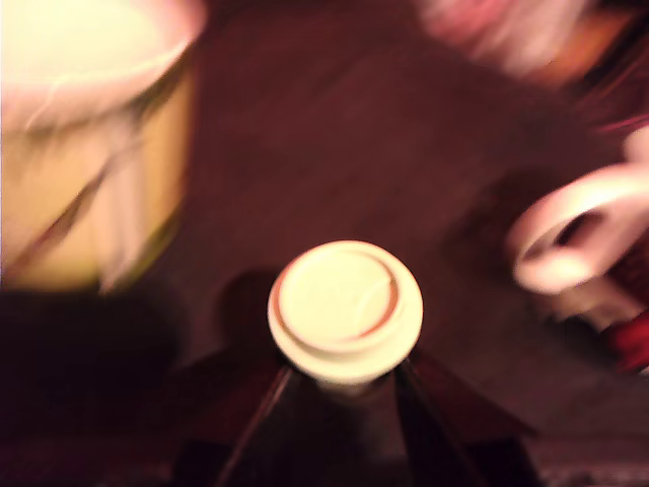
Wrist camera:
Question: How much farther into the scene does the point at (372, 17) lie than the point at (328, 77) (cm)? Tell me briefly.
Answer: Roughly 6.9 centimetres.

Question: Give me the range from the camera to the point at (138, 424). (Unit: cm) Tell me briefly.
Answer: About 13.9 centimetres.

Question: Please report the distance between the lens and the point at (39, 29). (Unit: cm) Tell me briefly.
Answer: Looks like 15.4 centimetres.

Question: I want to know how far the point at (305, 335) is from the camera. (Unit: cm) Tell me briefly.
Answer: Approximately 9.0 centimetres.

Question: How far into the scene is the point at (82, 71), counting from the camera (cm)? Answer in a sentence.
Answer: It's about 16.4 centimetres away.

